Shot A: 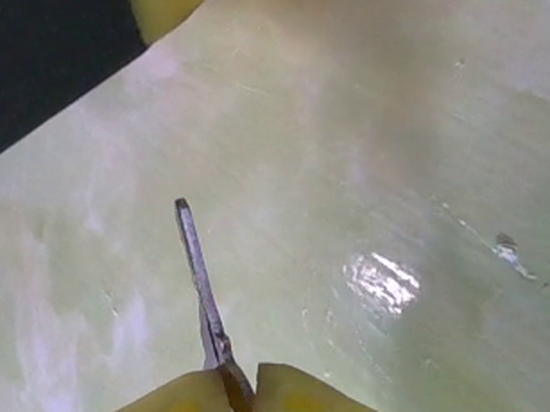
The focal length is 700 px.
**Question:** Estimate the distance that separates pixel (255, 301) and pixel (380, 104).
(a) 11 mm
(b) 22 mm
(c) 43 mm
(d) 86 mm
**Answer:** c

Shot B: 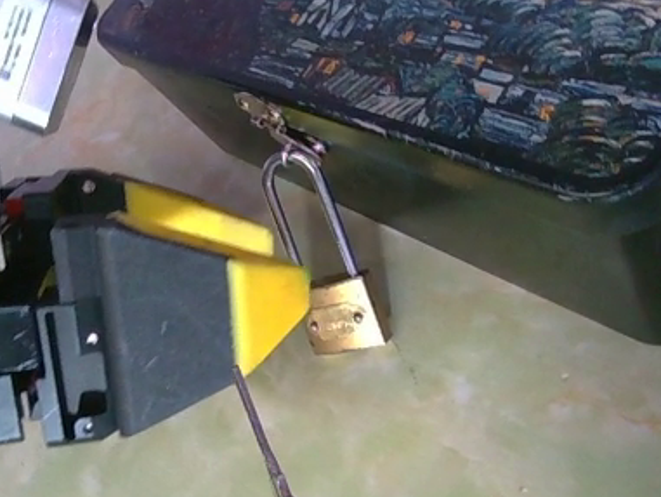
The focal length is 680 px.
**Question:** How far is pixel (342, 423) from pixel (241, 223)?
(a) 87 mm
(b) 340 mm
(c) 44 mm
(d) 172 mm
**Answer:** a

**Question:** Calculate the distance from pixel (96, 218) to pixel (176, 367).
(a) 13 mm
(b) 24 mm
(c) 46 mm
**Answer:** c

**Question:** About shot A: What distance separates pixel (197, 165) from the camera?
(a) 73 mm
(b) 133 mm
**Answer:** b

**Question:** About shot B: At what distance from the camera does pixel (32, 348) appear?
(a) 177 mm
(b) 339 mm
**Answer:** a

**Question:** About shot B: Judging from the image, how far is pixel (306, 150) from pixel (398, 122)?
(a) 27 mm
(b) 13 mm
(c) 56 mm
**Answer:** c

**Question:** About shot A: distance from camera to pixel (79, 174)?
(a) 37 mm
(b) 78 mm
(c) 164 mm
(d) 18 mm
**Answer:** c

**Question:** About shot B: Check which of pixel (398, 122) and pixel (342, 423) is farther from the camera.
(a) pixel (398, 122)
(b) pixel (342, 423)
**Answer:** b

